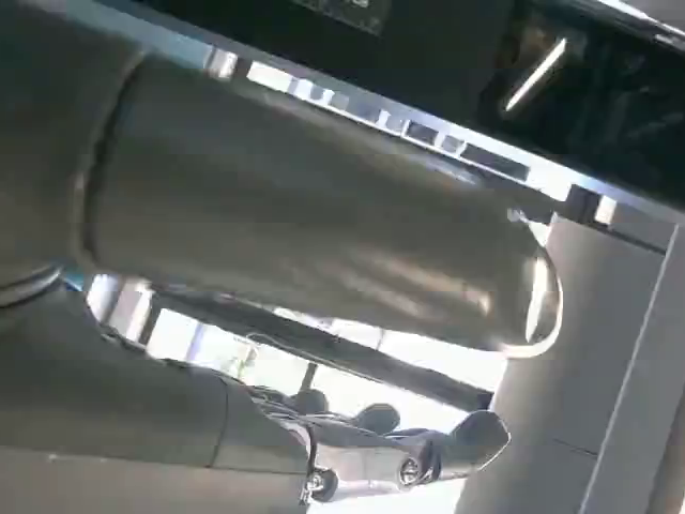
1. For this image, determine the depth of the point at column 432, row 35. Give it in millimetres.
410mm
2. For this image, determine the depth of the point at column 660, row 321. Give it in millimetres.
2386mm
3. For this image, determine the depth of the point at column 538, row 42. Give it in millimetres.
404mm
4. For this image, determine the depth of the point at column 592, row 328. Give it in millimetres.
2495mm
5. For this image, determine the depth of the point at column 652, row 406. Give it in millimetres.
2358mm
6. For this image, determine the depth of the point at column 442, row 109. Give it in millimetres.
412mm
